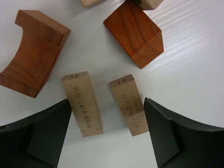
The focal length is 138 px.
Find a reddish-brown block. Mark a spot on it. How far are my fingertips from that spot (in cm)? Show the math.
Where the fingertips would meet: pixel (107, 101), depth ≈ 14.9 cm
Reddish-brown block: pixel (134, 35), depth ≈ 10.5 cm
Ahead = object depth − fingertip depth = 10.5 − 14.9 = -4.4 cm
Right of the fingertips ≈ 2.3 cm
Down from the fingertips ≈ -5.6 cm
Distance = √(ahead² + right² + down²) = √((-4.4)² + 2.3² + (-5.6)²) = 7.5 cm
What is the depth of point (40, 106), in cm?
15.0
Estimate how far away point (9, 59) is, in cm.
12.4
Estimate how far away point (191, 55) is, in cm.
14.0
